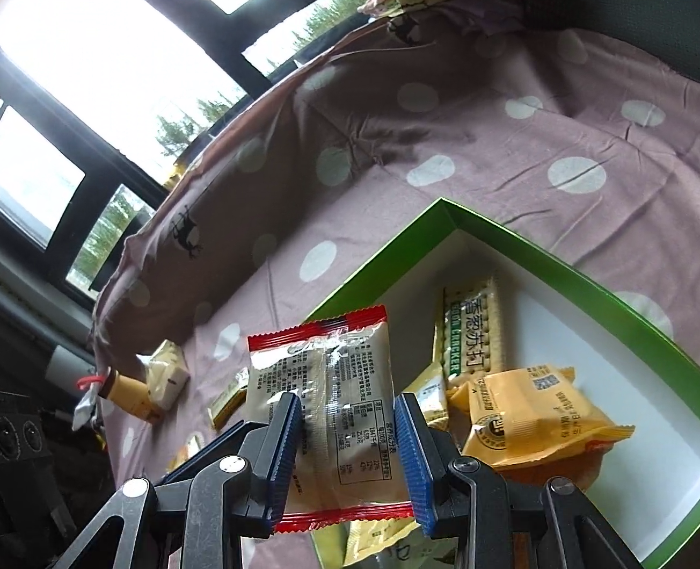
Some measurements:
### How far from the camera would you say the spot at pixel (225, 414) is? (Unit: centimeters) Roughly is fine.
39

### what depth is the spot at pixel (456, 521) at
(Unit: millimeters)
60

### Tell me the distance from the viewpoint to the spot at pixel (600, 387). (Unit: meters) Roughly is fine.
0.16

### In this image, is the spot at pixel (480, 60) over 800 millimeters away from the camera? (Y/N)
N.

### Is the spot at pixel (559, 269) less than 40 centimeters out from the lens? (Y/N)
Y.

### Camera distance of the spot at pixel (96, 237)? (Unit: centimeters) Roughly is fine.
115

